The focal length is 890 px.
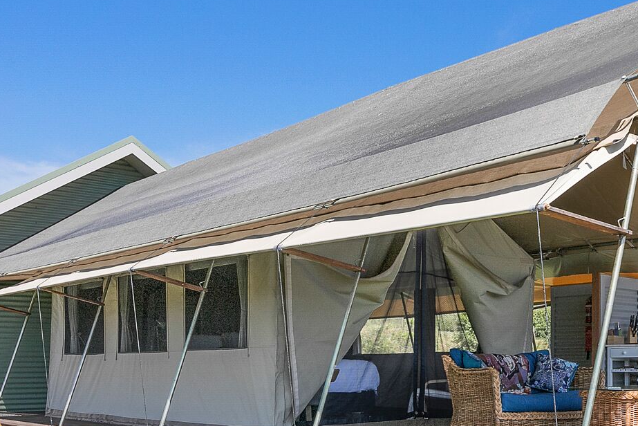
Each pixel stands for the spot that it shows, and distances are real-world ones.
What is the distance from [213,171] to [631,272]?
468 centimetres

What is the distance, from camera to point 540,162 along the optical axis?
431 centimetres

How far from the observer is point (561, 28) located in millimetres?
7940

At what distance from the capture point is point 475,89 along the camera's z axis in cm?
700

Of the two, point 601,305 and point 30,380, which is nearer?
point 601,305

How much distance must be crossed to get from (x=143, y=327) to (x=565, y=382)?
13.7 feet

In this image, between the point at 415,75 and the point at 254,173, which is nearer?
the point at 254,173

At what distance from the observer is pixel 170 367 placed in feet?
27.3

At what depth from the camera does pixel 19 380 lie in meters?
12.1

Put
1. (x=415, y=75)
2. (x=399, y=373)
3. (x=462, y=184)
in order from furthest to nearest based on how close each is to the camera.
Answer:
1. (x=415, y=75)
2. (x=399, y=373)
3. (x=462, y=184)

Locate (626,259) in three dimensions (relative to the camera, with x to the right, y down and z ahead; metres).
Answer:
(3.13, 0.47, 8.84)

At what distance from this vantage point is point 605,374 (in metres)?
7.93

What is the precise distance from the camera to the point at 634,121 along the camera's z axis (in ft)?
13.5

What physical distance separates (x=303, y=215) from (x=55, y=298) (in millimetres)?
5594

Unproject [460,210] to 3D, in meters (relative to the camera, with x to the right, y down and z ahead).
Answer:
(0.69, -0.01, 4.31)

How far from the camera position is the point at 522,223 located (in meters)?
8.14

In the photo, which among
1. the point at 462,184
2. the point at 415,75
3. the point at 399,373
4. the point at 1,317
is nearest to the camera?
the point at 462,184

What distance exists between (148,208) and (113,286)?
0.89 m

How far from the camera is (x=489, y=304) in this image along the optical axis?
25.3 feet

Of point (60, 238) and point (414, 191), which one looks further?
point (60, 238)

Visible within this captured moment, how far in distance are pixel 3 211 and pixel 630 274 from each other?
8.29m

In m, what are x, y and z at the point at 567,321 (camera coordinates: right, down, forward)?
(2.80, 1.22, 9.78)

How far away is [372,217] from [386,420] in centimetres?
286
